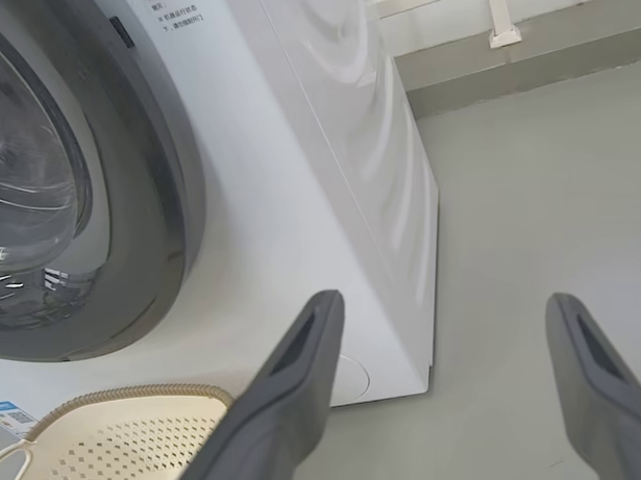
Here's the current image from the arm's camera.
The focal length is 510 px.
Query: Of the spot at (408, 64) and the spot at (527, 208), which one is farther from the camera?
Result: The spot at (408, 64)
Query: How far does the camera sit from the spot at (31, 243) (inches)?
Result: Approximately 19.8 inches
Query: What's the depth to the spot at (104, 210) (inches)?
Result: Approximately 16.4 inches
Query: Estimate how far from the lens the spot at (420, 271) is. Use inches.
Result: Approximately 24.8 inches
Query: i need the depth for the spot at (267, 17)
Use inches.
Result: Approximately 15.0 inches
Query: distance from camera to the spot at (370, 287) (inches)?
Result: Approximately 18.4 inches
